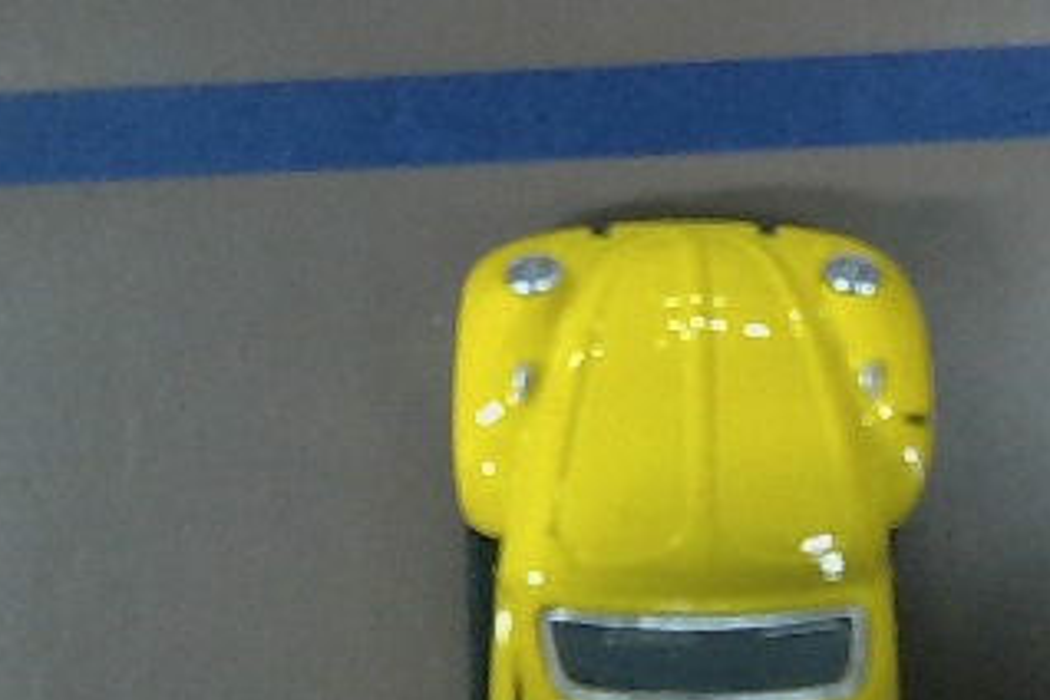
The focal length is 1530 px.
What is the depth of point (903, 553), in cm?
17.3
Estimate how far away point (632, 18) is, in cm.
16.7
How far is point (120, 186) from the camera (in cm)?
16.9
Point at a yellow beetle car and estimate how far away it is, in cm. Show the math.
Position in the image: (681, 582)
Edges: (490, 650), (896, 650)
Size in pixels = 896 - 490 = 406 px
Actual size ≈ 3.9 cm
Distance from the camera = focal length * actual size / size in pixels = 1530 * 3.9 / 406 = 14.7 cm
